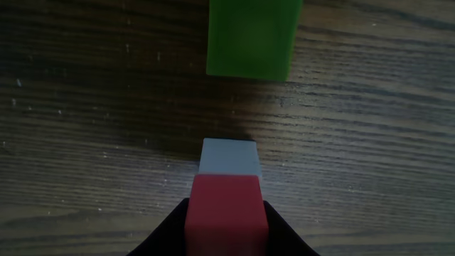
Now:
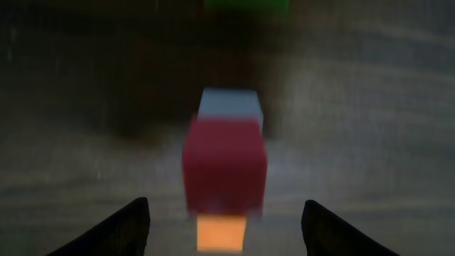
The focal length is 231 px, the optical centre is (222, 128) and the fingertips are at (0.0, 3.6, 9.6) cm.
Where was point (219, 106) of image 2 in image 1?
[220, 159]
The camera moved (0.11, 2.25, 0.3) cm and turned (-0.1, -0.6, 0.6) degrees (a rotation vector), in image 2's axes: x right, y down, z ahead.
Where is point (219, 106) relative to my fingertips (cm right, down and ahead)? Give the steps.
Match in image 1: (220, 159)
Lens distortion: small
Without the rotation = (220, 159) rotated by (0.1, 0.6, -0.6) degrees = (223, 159)
Disparity in y = 159 - 106 = 53 px
Pixels from centre = 159 - 128 = 31 px
Depth = (focal length * move down - pixels from centre * move ahead) / disparity = (231 * 2.25 - 31 * 0.3) / 53 = (519.75 - 9.3) / 53 = 510.45 / 53 = 9.6 cm
Right of the camera = (x - centre x) * depth / focal length = (219 - 222) * 9.6 / 231 = -0.1 cm
Down from the camera = (y - centre y) * depth / focal length = (106 - 128) * 9.6 / 231 = -0.9 cm
Offset = (right, down, depth) - fingertips = (-0.1, -0.9, 9.6) - (0.0, 3.6, 9.6) = (-0.1, -4.5, 0.0) cm
If I closed now, would that point be between the fingertips? no
